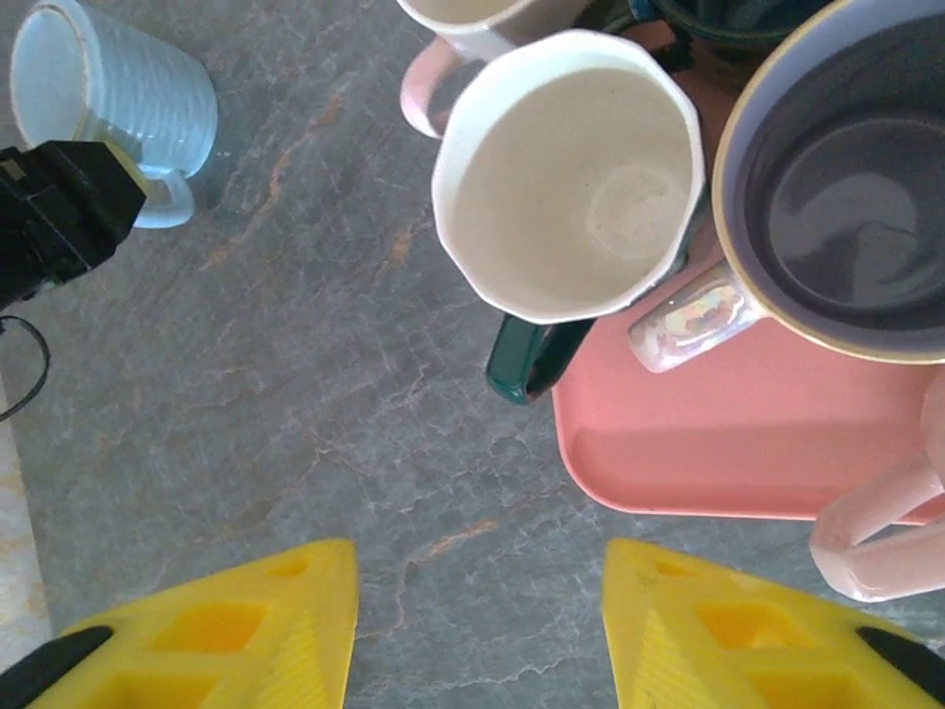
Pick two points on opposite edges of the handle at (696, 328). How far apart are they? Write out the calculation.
Actual size: about 1.9 cm
Endpoints: (674, 296), (711, 349)
Size in the image = sqrt((711 - 674)^2 + (349 - 296)^2) = 65 px
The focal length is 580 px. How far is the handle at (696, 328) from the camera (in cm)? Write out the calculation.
Distance from the camera = focal length * actual size / size in the image = 580 * 1.9 / 65 = 17.0 cm
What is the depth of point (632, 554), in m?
0.082
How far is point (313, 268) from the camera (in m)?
0.373
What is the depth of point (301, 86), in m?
0.363
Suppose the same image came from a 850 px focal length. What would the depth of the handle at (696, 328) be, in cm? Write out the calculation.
Distance from the camera = focal length * actual size / size in the image = 850 * 1.9 / 65 = 24.8 cm
